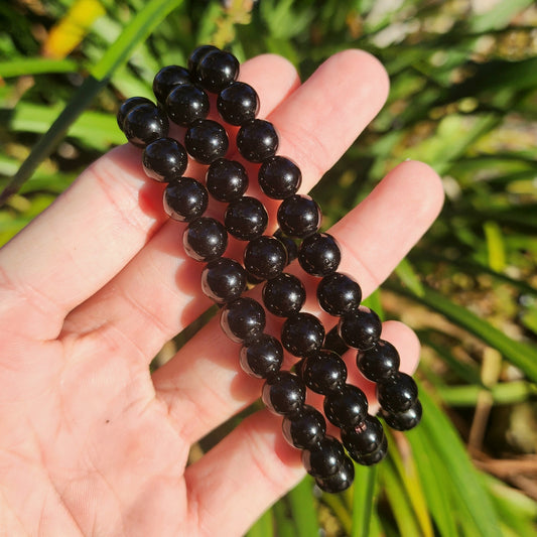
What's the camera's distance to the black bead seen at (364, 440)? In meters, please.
0.134 meters.
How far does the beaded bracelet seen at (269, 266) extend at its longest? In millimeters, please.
79 millimeters.
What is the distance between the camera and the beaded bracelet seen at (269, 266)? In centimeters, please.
13.3 centimeters.
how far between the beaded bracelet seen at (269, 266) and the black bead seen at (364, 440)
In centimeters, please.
3.5 centimeters.
